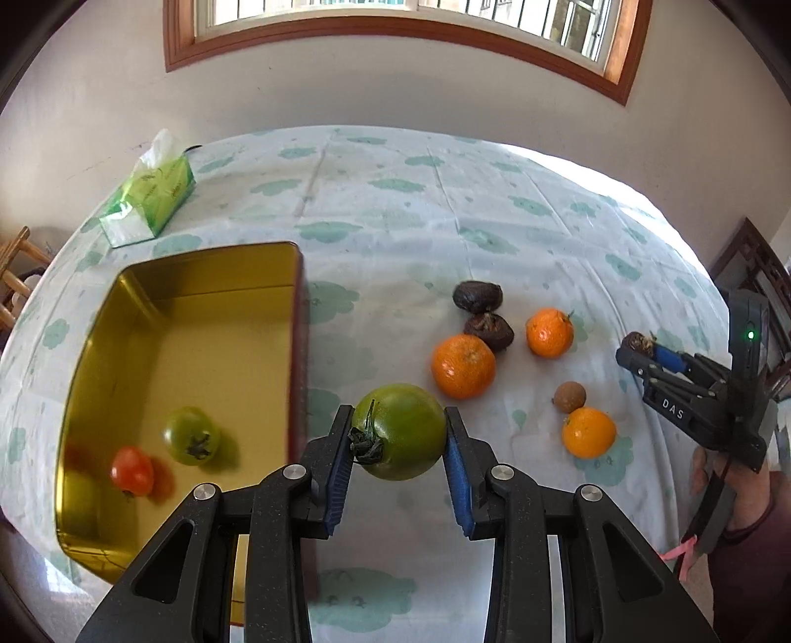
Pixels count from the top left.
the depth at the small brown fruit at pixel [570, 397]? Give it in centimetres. 18.5 centimetres
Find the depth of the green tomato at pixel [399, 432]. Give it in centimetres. 9.6 centimetres
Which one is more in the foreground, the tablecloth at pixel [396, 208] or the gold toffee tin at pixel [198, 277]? the gold toffee tin
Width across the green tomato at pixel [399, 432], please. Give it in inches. 1.3 inches
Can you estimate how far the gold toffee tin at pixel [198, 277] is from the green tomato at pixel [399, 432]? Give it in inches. 8.5 inches
